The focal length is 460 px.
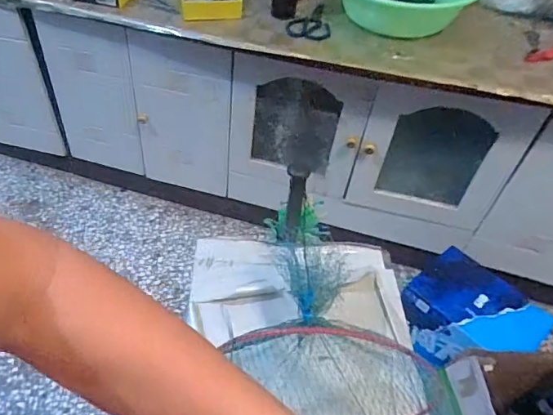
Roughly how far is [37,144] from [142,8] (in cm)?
68.7

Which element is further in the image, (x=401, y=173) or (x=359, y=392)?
(x=401, y=173)

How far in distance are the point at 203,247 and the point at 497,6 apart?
1.00 metres

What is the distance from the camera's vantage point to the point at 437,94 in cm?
106.6

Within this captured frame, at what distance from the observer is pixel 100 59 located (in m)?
1.19

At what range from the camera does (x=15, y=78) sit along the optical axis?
4.276ft

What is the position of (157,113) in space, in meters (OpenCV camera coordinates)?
(-0.361, -0.286, 1.326)

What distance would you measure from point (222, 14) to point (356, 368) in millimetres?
836

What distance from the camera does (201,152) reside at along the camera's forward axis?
1415 mm

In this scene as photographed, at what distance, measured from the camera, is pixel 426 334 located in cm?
118.8

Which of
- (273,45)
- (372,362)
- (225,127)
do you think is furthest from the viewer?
(225,127)

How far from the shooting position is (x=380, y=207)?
4.558 feet

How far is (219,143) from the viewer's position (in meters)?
1.37

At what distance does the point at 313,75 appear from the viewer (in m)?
1.08

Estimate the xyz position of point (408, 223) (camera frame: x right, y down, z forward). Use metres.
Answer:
(0.372, 0.040, 1.417)

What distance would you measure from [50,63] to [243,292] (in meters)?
1.01

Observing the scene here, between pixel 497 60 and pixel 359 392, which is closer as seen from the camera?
pixel 359 392

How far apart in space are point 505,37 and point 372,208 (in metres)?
0.54

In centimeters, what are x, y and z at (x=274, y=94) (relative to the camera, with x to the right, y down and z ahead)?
(-0.7, -29.1, 116.1)

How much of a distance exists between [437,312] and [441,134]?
1.384 feet

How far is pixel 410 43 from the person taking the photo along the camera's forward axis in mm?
1107

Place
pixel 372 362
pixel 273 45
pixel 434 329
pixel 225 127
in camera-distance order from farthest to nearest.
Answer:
pixel 225 127 > pixel 434 329 > pixel 273 45 > pixel 372 362
